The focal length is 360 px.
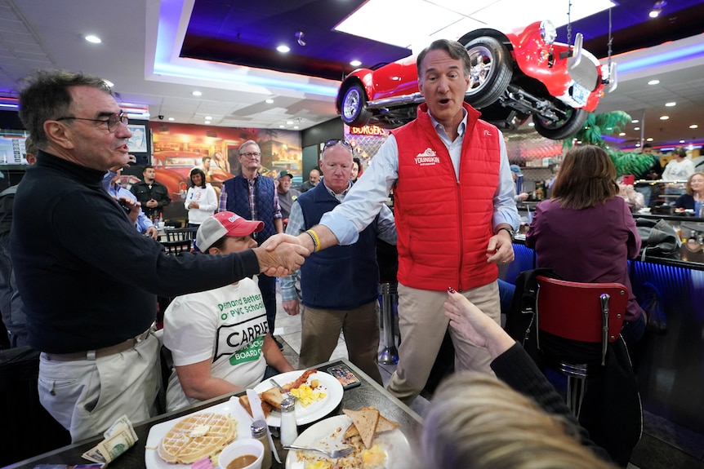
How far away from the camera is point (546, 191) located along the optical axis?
25.6 ft

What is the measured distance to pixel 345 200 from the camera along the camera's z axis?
1.75m

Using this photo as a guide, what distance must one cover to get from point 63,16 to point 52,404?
4705 millimetres

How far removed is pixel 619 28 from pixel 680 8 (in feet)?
2.79

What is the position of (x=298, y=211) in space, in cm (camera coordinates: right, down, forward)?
(-35, -15, 237)

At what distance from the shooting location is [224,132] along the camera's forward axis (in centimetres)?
1257

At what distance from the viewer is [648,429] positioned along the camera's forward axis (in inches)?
91.0

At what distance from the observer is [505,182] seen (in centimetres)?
185

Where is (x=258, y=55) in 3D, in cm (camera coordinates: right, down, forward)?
(-197, -376, 756)

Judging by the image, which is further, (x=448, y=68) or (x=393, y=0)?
(x=393, y=0)

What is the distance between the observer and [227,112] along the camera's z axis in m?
10.0

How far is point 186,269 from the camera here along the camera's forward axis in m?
1.25

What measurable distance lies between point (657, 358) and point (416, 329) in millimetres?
1943

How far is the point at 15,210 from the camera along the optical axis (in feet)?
3.96

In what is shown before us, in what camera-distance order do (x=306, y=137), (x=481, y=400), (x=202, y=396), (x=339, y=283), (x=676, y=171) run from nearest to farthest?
1. (x=481, y=400)
2. (x=202, y=396)
3. (x=339, y=283)
4. (x=676, y=171)
5. (x=306, y=137)

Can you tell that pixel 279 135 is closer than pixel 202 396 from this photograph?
No

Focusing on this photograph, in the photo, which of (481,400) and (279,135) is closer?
(481,400)

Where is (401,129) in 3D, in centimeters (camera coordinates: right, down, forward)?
(24, -52, 177)

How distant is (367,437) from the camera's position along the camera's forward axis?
0.97m

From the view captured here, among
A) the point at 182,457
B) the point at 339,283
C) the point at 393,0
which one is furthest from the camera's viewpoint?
the point at 393,0

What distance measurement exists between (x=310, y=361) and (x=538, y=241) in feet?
5.30

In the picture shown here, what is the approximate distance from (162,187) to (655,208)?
26.7 feet

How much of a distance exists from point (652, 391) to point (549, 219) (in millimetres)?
1509
